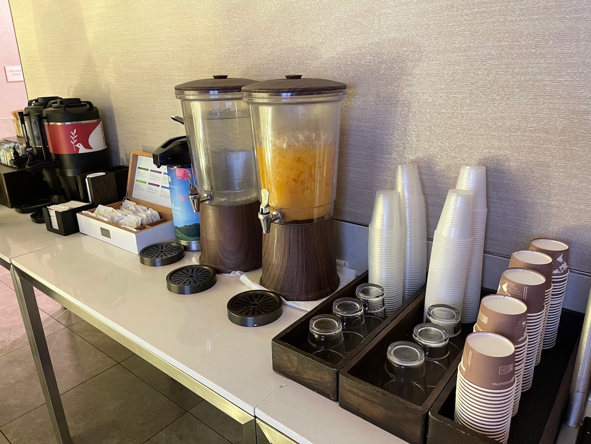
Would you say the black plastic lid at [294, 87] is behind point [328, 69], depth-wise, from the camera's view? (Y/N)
N
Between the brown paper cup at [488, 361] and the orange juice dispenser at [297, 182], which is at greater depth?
orange juice dispenser
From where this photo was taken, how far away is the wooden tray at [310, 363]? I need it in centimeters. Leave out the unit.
120.6
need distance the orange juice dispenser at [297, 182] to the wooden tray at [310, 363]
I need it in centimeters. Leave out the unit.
44.6
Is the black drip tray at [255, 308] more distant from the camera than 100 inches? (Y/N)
N
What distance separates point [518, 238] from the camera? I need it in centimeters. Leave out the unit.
139.8
